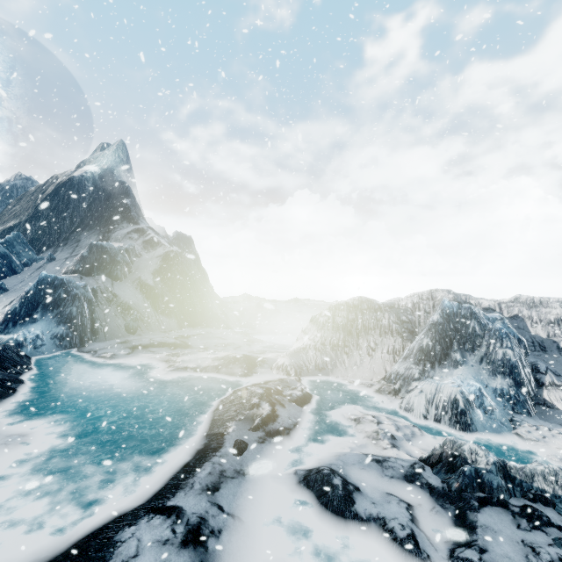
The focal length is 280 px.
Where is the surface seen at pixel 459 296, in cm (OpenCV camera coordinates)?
(1412, 121, 2220)

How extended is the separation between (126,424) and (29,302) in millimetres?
19789

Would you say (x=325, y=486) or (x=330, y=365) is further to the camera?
(x=330, y=365)

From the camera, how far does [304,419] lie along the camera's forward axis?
11.8 meters

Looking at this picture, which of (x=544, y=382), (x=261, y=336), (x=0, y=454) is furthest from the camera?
(x=261, y=336)

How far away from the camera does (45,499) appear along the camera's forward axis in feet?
23.5

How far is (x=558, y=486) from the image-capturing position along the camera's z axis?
22.2 ft

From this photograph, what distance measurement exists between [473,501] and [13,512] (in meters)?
11.0

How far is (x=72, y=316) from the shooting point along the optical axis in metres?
24.1

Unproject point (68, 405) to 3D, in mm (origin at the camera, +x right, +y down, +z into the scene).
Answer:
(-9686, 5652, 12781)

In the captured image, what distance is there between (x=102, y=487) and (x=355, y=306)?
18.3m

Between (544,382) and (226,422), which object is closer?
(226,422)

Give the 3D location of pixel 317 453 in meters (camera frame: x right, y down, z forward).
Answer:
(1.23, 5.80, 9.45)

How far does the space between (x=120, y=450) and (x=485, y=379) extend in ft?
54.5

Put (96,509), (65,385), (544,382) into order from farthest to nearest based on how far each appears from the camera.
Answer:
1. (65,385)
2. (544,382)
3. (96,509)

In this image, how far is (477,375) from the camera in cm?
1468

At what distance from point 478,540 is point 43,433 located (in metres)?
13.2

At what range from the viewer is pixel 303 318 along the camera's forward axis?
47.8 metres

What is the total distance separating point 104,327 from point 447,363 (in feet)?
93.3

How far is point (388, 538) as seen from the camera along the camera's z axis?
20.0 ft

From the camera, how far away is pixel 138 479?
26.1 ft

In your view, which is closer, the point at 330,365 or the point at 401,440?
the point at 401,440

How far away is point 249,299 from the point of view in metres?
74.9
